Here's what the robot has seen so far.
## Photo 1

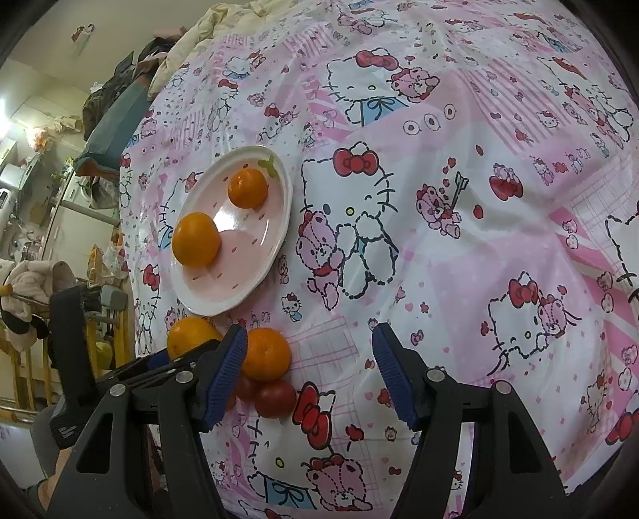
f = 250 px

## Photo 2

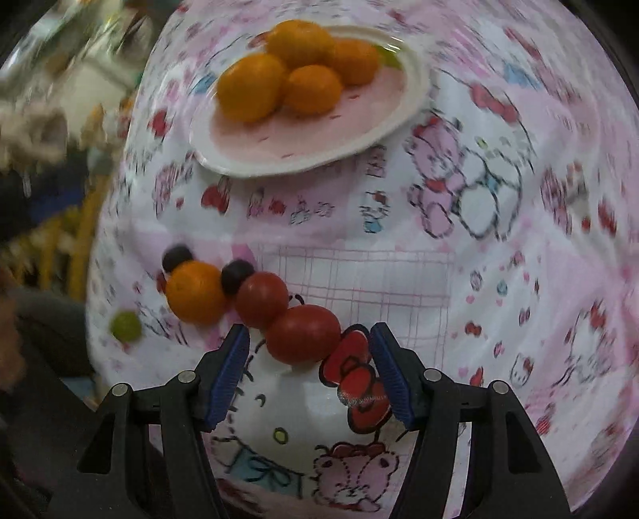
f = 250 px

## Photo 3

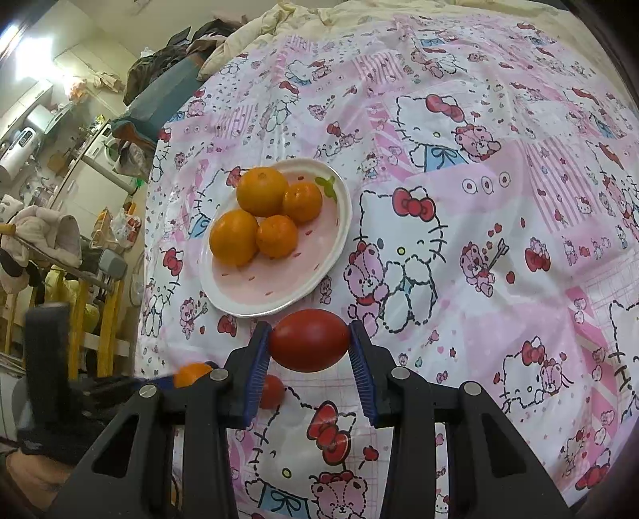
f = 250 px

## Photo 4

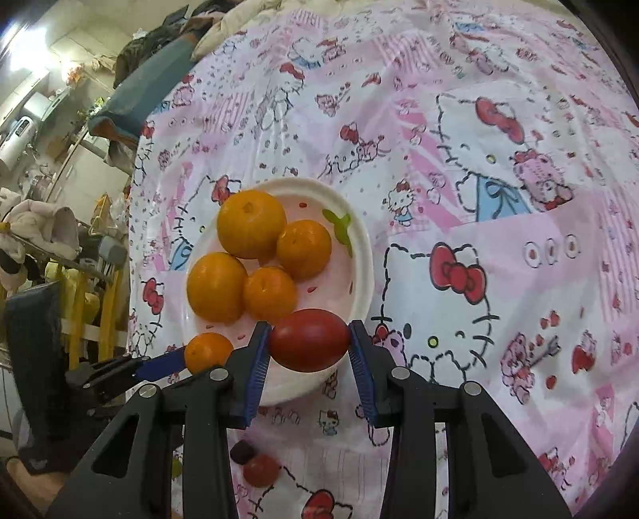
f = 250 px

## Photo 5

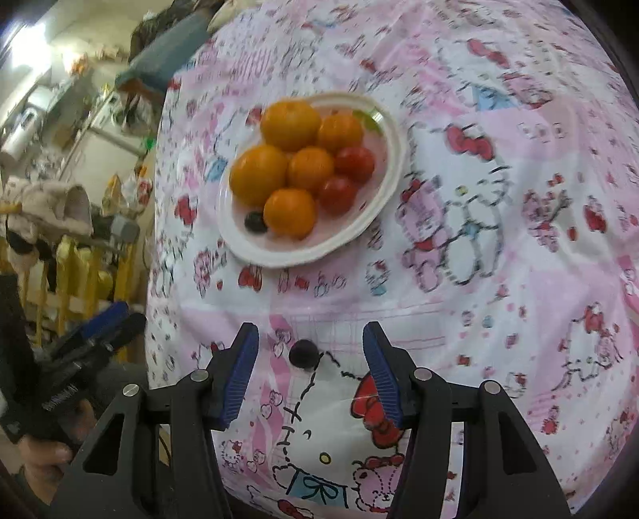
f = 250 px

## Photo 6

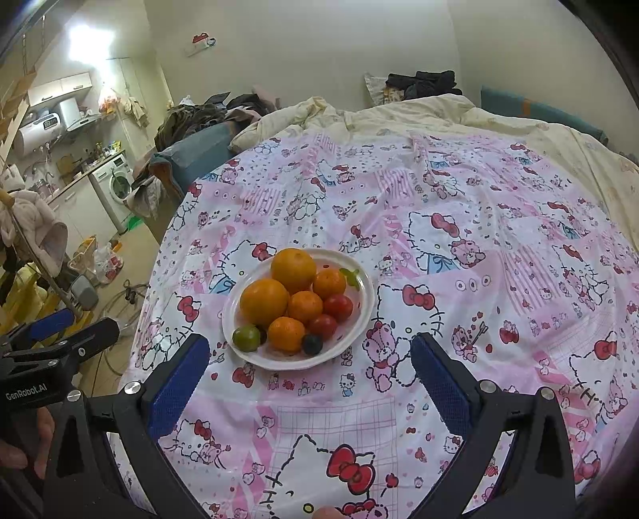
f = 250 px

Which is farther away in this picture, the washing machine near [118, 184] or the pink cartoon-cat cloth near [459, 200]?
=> the washing machine
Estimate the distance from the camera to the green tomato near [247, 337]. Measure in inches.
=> ~10.4 inches
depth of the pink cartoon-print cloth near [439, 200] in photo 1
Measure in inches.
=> ~6.5 inches
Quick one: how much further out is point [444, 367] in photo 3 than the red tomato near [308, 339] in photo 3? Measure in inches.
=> ~1.6 inches
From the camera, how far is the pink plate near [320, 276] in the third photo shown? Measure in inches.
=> ~8.2 inches
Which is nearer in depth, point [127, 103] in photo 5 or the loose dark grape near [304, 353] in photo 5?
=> the loose dark grape near [304, 353] in photo 5
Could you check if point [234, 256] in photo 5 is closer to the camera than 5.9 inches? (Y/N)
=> N
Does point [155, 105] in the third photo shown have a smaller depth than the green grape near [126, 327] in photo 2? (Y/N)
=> N
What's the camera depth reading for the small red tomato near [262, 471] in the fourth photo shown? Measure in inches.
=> ~5.6 inches
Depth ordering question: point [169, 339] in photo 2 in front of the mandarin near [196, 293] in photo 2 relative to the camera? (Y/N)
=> N
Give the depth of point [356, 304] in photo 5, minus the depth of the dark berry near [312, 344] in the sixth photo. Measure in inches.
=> -3.2 inches
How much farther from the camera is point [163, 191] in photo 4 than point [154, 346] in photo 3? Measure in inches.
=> 1.9 inches
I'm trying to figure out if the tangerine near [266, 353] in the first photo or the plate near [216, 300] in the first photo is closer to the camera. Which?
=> the tangerine
